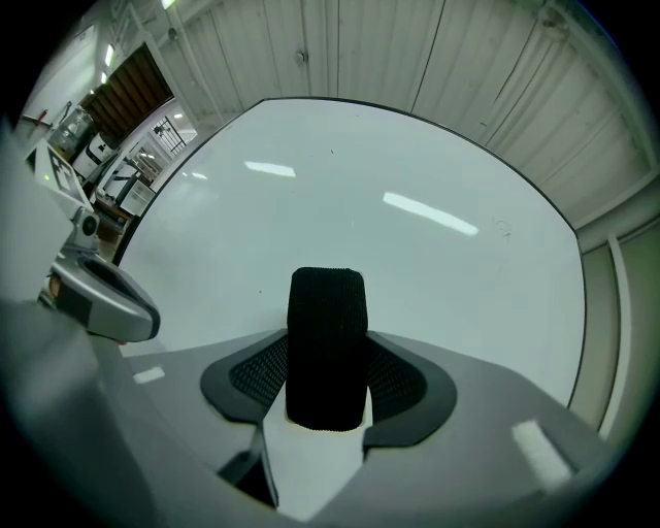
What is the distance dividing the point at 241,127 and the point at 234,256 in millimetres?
356

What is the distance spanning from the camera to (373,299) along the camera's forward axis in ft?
0.520

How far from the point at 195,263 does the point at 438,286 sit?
0.325m

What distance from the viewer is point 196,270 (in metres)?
0.185

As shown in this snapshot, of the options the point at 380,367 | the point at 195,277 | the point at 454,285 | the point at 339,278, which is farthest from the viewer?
the point at 195,277

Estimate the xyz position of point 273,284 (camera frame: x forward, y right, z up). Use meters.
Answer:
(0.173, -0.065, -0.026)

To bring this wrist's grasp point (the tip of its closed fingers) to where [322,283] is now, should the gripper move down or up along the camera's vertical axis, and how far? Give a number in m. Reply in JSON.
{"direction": "up", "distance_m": 0.039}

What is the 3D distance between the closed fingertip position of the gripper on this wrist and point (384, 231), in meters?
0.136

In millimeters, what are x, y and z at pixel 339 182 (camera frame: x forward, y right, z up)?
(208, 13, 114)

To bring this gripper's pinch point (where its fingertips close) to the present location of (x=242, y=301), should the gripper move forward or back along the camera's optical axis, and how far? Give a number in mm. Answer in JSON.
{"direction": "forward", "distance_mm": 63}

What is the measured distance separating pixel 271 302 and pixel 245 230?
0.107m

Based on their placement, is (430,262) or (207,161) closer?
(430,262)

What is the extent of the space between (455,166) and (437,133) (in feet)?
0.361

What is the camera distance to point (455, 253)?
163mm

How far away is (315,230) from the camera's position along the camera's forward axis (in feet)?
0.616

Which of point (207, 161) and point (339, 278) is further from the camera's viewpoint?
point (207, 161)

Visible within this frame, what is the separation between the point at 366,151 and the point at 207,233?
28.7 centimetres

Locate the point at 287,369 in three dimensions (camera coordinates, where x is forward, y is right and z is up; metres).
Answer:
(0.085, -0.027, -0.069)

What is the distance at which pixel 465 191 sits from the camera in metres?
0.189

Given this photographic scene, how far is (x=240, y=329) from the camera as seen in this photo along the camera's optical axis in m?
0.160

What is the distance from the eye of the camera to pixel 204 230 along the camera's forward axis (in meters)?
0.202

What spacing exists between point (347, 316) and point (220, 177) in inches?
12.53

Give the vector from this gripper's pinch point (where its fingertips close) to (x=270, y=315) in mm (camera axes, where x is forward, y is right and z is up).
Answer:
(56, -60, -7)

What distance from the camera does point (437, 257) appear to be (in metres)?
0.165

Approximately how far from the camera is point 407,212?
18.5cm

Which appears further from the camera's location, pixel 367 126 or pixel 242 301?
pixel 367 126

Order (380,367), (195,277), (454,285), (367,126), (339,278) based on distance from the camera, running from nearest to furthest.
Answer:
(380,367) → (339,278) → (454,285) → (195,277) → (367,126)
